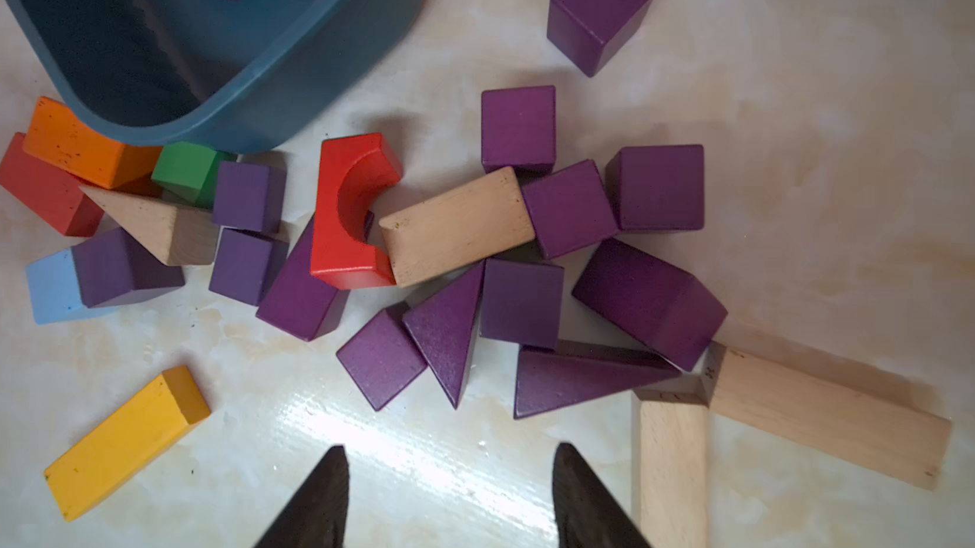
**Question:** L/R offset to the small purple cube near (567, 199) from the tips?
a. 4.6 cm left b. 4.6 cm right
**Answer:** b

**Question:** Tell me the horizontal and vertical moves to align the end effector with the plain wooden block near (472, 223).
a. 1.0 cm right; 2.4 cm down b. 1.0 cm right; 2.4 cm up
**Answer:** b

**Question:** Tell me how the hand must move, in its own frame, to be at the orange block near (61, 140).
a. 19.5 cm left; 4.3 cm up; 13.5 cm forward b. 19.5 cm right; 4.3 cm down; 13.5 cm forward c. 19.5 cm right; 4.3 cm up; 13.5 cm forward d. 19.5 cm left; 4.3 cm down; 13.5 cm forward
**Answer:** a

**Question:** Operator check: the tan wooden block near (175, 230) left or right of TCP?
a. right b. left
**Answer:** b

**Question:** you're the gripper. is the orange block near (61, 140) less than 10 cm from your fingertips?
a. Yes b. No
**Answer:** b

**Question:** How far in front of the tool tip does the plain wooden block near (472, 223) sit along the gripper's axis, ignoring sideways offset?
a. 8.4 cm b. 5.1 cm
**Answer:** a

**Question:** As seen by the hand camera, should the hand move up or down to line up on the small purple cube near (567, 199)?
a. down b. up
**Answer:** b

